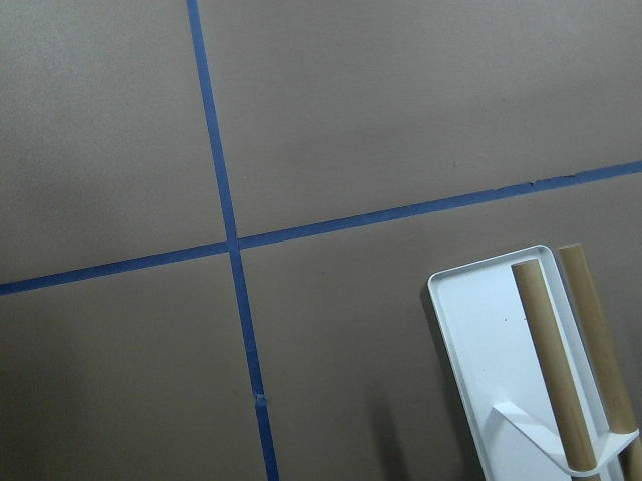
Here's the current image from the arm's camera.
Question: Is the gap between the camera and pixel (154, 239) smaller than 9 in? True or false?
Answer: false

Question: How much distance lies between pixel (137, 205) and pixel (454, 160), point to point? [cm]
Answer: about 28.4 cm

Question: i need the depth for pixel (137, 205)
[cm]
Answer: about 41.9 cm

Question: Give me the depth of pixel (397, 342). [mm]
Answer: about 394 mm

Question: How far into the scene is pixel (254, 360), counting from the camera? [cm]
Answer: about 39.9 cm

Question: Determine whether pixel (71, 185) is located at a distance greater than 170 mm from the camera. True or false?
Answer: true

